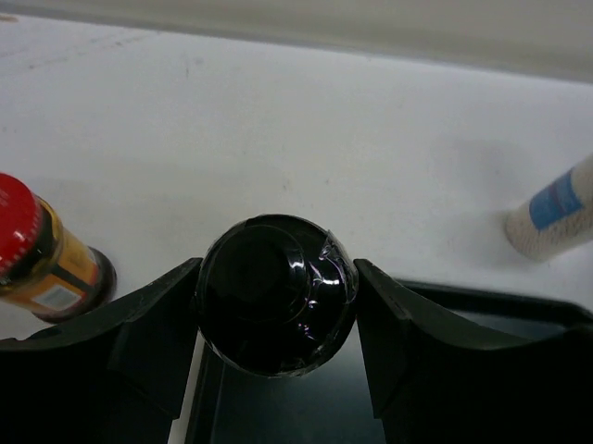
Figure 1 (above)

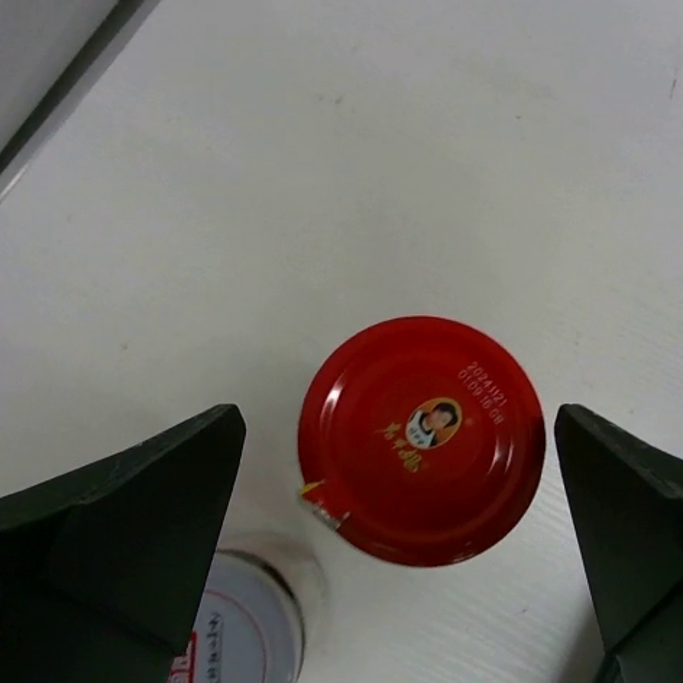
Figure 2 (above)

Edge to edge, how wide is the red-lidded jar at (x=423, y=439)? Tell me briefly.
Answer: Roughly 6.4 cm.
